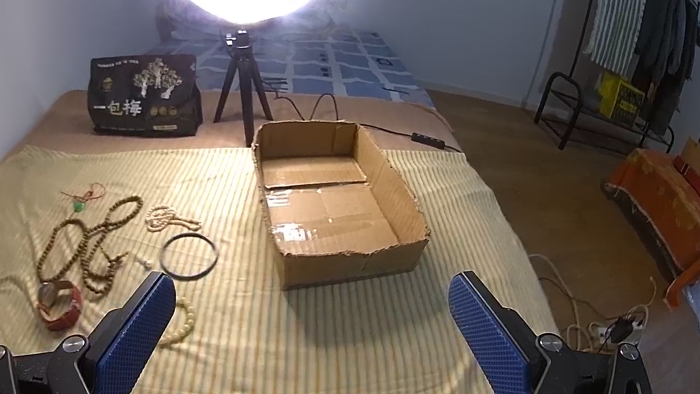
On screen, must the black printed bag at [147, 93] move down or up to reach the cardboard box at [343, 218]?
down
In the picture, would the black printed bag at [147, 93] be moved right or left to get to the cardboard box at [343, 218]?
right
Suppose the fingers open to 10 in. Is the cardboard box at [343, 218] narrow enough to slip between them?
yep
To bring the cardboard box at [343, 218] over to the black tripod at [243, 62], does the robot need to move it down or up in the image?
up
